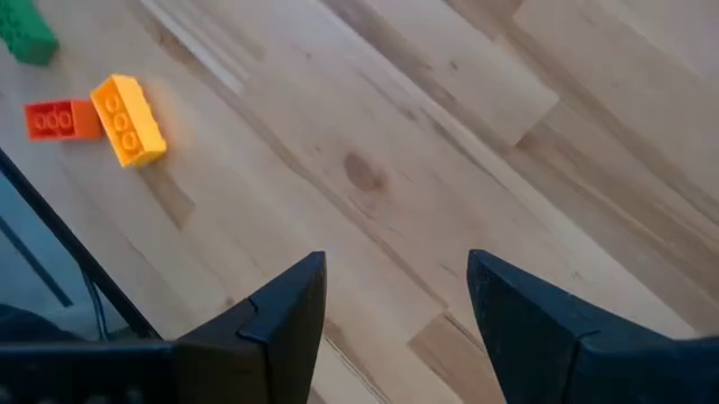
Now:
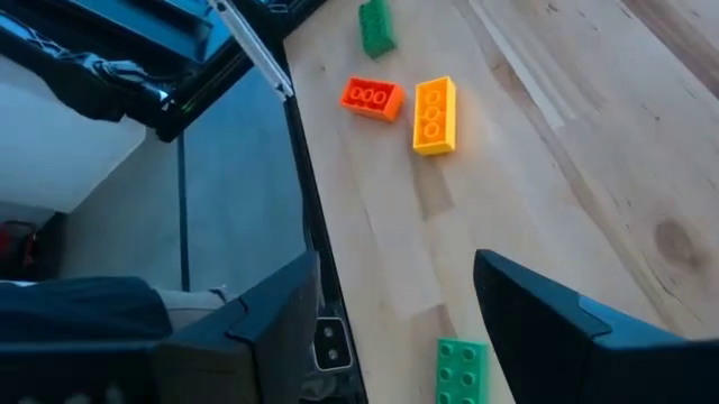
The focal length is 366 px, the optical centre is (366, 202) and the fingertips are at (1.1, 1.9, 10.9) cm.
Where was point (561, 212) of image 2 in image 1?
[273, 176]
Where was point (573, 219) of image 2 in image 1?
[285, 179]
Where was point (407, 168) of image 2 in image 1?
[140, 182]
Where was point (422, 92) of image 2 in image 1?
[101, 100]
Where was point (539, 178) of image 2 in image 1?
[246, 149]
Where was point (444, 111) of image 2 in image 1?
[128, 116]
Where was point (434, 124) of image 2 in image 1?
[128, 133]
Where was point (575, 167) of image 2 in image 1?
[268, 128]
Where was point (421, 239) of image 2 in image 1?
[186, 247]
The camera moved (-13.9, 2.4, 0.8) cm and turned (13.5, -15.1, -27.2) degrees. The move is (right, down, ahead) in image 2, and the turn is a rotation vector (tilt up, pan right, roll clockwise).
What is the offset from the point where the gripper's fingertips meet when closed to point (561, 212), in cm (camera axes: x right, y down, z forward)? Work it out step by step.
Match in image 1: (273, 176)
Lens distortion: small
Corrected for the turn = (273, 176) rotated by (-13.5, 15.1, 27.2) degrees = (370, 243)
Parallax in x = 370 - 561 = -191 px
Pixels from centre = 370 - 366 = 4 px
Depth = (focal length * move right - pixels from centre * move ahead) / parallax = (366 * (-13.9) - 4 * 0.8) / (-191) = (-5087.4 - 3.2) / (-191) = -5090.6 / (-191) = 26.7 cm
Right of the camera = (x - centre x) * depth / focal length = (561 - 366) * 26.7 / 366 = 14.2 cm
Down from the camera = (y - centre y) * depth / focal length = (212 - 202) * 26.7 / 366 = 0.7 cm
Offset = (right, down, depth) - fingertips = (14.2, 0.7, 26.7) - (1.1, 1.9, 10.9) = (13.1, -1.2, 15.8) cm
Would the fingertips close on that exact spot? no
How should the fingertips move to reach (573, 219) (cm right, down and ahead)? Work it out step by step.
Match in image 1: (285, 179)
Lens distortion: small
Corrected for the turn = (285, 179) rotated by (-13.5, 15.1, 27.2) degrees = (378, 251)
Parallax in x = 378 - 573 = -195 px
Pixels from centre = 378 - 366 = 12 px
Depth = (focal length * move right - pixels from centre * move ahead) / parallax = (366 * (-13.9) - 12 * 0.8) / (-195) = (-5087.4 - 9.6) / (-195) = -5097 / (-195) = 26.1 cm
Right of the camera = (x - centre x) * depth / focal length = (573 - 366) * 26.1 / 366 = 14.8 cm
Down from the camera = (y - centre y) * depth / focal length = (219 - 202) * 26.1 / 366 = 1.2 cm
Offset = (right, down, depth) - fingertips = (14.8, 1.2, 26.1) - (1.1, 1.9, 10.9) = (13.7, -0.7, 15.2) cm
Would the fingertips close on that exact spot? no
